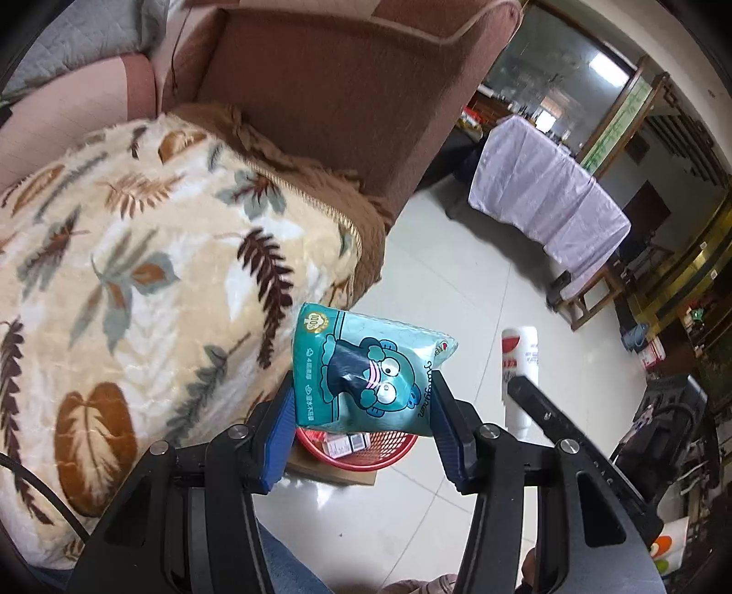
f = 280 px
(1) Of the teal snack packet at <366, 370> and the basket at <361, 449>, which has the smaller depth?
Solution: The teal snack packet
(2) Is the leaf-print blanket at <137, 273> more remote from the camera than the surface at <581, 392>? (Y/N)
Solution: N
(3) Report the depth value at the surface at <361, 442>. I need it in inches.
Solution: 17.5 in
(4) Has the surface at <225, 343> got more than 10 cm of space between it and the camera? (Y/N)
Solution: Y
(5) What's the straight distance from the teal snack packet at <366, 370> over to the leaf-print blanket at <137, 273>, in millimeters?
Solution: 305 mm
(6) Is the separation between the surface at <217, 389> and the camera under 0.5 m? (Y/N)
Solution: Y
